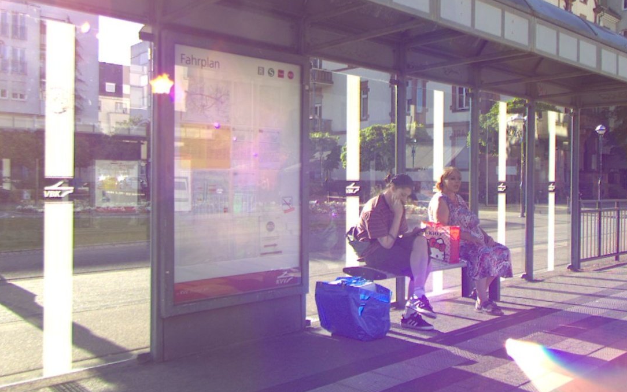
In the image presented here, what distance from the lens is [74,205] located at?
3.51m

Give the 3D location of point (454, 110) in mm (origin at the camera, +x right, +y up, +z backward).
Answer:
(9259, 5477, -38016)

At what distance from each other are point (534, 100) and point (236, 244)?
4.78 m

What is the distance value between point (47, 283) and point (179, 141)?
4.96 meters

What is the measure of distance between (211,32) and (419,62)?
7.41ft

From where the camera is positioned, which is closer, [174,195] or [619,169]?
[174,195]

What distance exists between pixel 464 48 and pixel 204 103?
10.9ft

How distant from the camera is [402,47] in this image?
5.58 m

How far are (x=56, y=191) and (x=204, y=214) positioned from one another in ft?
3.44

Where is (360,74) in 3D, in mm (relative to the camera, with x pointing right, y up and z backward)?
(422, 1074, -5236)

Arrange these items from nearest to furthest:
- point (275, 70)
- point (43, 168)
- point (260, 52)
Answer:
1. point (43, 168)
2. point (260, 52)
3. point (275, 70)

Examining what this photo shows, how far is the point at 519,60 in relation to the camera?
22.8ft

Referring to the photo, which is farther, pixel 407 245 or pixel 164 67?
pixel 407 245

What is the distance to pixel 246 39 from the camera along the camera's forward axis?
436 cm

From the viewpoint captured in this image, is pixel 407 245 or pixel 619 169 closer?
pixel 407 245

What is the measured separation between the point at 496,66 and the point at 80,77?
4883 mm

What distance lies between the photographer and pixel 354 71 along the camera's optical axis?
5.18m

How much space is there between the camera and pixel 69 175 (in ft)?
11.5

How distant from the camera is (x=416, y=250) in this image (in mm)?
4583

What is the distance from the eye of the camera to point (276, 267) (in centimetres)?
896

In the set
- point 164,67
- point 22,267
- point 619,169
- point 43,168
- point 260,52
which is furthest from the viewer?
point 619,169

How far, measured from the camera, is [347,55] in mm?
5071

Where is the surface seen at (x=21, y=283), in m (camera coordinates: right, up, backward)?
(-3.98, -1.14, -7.71)
